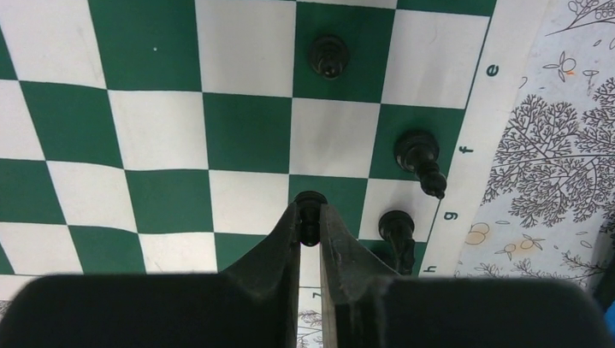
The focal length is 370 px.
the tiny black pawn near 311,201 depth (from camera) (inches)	5.9
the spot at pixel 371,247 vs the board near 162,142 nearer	board near 162,142
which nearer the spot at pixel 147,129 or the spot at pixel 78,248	spot at pixel 147,129
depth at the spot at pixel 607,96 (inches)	6.0
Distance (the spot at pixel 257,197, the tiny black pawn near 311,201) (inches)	1.5
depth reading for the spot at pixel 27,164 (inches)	6.6
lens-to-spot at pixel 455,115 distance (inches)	6.2
